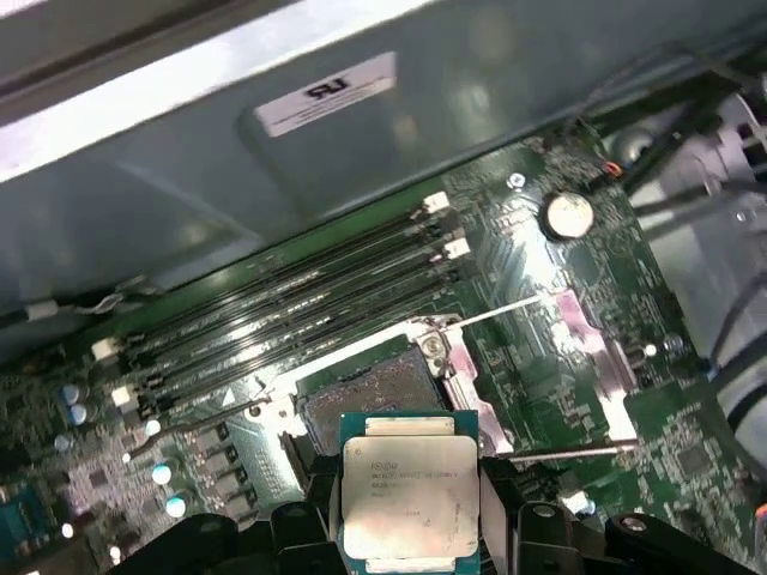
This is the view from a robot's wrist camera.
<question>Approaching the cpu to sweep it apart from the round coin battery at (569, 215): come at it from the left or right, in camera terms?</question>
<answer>right</answer>
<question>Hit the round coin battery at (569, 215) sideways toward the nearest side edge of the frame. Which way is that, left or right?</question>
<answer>right</answer>
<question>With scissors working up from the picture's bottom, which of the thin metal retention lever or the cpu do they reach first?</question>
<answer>the cpu</answer>
